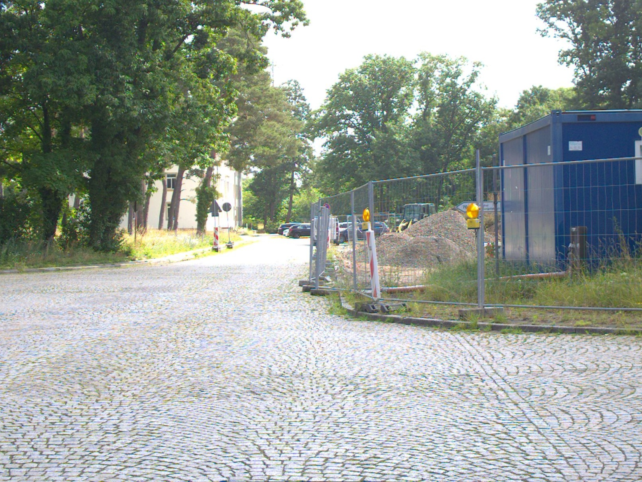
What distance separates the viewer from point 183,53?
190 feet

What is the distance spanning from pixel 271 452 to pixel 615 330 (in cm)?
807

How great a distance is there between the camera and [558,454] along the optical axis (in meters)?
8.92

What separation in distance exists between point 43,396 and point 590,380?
4.87m

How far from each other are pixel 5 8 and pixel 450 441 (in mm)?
47032

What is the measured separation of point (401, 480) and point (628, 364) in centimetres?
587

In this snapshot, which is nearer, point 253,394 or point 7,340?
point 253,394

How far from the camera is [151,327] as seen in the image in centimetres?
1924

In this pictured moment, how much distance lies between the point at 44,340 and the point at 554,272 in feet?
30.7

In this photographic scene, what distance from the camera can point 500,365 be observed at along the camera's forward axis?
13.8m

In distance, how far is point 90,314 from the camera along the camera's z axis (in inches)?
890

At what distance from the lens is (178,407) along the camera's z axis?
11.0 meters

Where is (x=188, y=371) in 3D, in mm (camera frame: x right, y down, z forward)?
(-1303, 1274, 13517)

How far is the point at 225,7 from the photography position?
52887mm

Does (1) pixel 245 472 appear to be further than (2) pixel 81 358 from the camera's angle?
No

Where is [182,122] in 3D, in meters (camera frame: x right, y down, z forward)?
(-5.55, -4.72, 55.16)

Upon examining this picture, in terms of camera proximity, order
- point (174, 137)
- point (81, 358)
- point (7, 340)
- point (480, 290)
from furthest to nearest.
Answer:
point (174, 137) > point (480, 290) > point (7, 340) > point (81, 358)

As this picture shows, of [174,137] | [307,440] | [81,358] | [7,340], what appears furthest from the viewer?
[174,137]

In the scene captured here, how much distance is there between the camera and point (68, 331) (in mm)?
18653

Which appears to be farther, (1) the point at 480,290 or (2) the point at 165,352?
(1) the point at 480,290

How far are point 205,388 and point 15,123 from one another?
142 feet

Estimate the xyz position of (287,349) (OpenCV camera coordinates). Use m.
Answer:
(-0.38, 1.22, 15.53)

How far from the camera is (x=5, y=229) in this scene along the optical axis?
5265 centimetres
